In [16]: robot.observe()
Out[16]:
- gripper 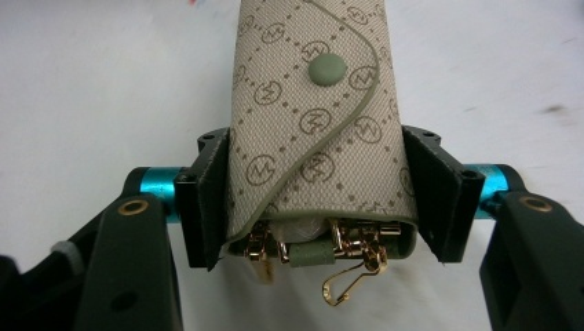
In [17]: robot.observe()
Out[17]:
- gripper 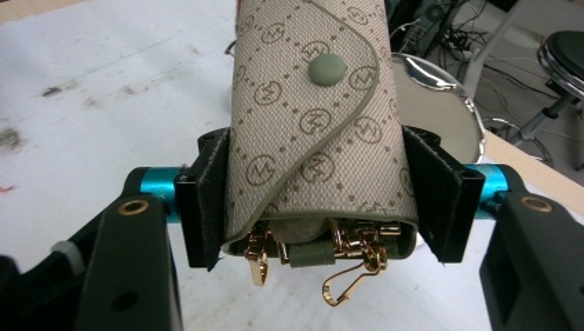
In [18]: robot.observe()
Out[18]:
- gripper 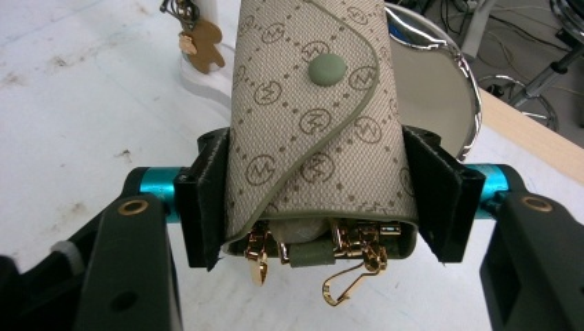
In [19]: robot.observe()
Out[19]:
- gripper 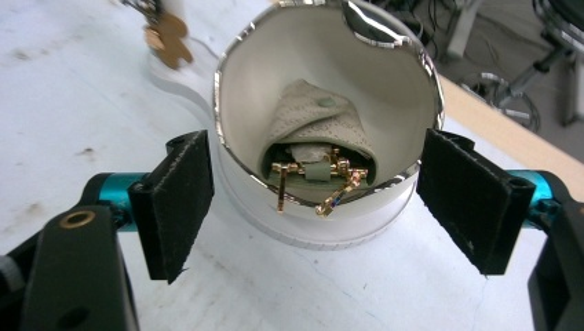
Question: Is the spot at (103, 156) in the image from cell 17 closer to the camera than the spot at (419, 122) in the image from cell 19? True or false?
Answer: false

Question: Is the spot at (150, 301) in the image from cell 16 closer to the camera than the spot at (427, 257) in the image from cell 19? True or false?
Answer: true

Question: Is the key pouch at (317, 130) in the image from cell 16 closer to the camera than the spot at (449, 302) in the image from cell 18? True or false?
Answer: true

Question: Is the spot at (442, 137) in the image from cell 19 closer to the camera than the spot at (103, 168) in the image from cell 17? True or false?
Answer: true

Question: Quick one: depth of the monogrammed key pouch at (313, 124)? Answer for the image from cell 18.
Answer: 9.0cm

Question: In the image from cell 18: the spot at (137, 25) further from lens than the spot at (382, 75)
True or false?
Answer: true

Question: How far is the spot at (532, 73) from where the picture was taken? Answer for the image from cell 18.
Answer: 131.1cm

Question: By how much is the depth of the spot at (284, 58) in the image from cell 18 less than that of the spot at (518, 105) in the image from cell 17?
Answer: 134.7cm

